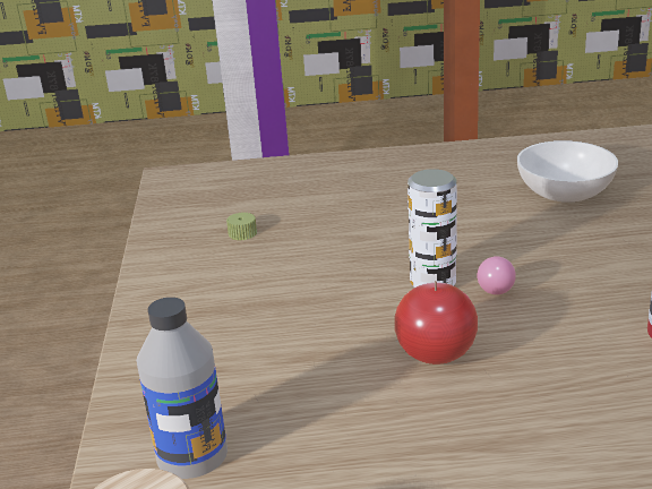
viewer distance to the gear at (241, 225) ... 1.159 meters.
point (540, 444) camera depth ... 0.804 meters.
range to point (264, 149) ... 2.091 meters.
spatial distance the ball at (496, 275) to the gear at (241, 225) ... 0.340 meters.
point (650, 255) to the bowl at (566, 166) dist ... 0.231 meters.
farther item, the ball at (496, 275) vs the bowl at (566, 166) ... The bowl.
